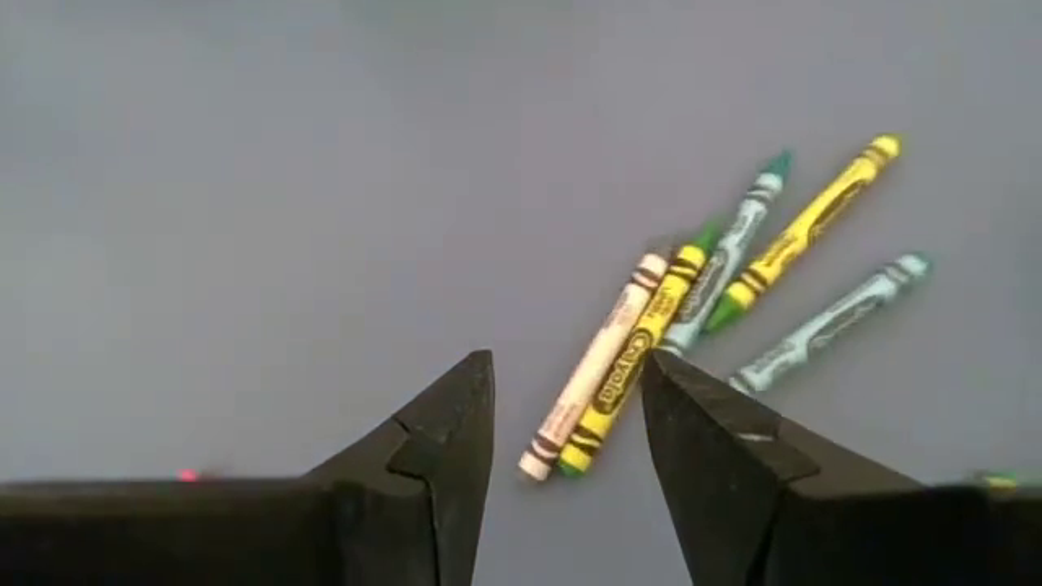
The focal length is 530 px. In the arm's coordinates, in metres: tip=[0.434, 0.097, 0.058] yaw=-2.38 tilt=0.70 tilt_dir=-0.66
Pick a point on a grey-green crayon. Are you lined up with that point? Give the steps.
Grey-green crayon: at (906, 271)
Where the gripper would land if it went straight down: (577, 408)
Error right in the picture: about 0.102 m
Error up in the picture: about 0.041 m
Picture right, in the arm's axes = (cos(yaw), sin(yaw)) = (cos(-2.38), sin(-2.38)) = (-0.724, -0.690)
Picture up, in the arm's axes = (-sin(yaw), cos(yaw)) = (0.690, -0.724)
Move = error right * picture right + error up * picture up = 0.102 * (-0.724, -0.690) + 0.041 * (0.690, -0.724) = (-0.046, -0.100) m
Target = tip + move = (0.434, 0.097) + (-0.046, -0.100) = (0.388, -0.003) m
Distance to move = sqrt((-0.046)^2 + (-0.100)^2) = 0.110 m
Lined up (within 0.02 m)? 0.110 >= 0.02, so no
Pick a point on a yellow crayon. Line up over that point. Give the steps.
Yellow crayon: at (588, 437)
Where the gripper would land if it went straight down: (577, 408)
Error right in the picture: about 0.003 m
Error up in the picture: about -0.008 m
Picture right, in the arm's axes = (cos(yaw), sin(yaw)) = (cos(-2.38), sin(-2.38)) = (-0.724, -0.690)
Picture up, in the arm's axes = (-sin(yaw), cos(yaw)) = (0.690, -0.724)
Move = error right * picture right + error up * picture up = 0.003 * (-0.724, -0.690) + (-0.008) * (0.690, -0.724) = (-0.008, 0.004) m
Target = tip + move = (0.434, 0.097) + (-0.008, 0.004) = (0.426, 0.101) m
Distance to move = sqrt((-0.008)^2 + 0.004^2) = 0.009 m
Lined up to begin with (within 0.02 m)? 0.009 < 0.02, so yes
